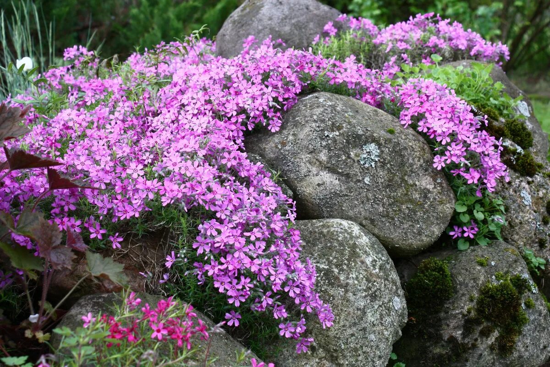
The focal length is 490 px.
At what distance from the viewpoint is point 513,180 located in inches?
140

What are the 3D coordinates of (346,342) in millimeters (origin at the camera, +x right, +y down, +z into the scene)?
(378, 838, 2568)

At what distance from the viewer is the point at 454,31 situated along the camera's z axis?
504cm

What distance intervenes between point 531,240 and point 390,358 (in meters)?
1.35

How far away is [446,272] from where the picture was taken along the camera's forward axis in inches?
121

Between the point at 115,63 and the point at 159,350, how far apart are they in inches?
121

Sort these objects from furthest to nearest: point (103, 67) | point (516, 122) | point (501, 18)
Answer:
point (501, 18)
point (103, 67)
point (516, 122)

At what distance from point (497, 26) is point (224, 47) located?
7.50m

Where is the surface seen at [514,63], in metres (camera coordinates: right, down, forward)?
(5.21, -2.60, 10.62)

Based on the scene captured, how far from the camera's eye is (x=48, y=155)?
271 cm

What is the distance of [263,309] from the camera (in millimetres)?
2326

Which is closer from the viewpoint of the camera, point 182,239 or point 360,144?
point 182,239

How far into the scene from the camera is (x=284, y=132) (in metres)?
3.24

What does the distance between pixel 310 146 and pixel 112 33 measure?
6.68m

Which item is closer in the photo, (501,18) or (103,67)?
(103,67)

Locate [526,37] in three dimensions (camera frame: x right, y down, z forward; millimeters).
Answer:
(5803, -3353, 11242)

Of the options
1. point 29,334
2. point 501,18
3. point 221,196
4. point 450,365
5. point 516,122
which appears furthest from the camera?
point 501,18

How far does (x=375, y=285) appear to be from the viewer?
2.71 meters

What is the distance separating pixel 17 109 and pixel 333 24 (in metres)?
3.76

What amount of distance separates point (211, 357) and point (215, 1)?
924cm

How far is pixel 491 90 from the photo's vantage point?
4.00 m

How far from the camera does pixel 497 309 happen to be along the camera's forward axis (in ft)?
9.82
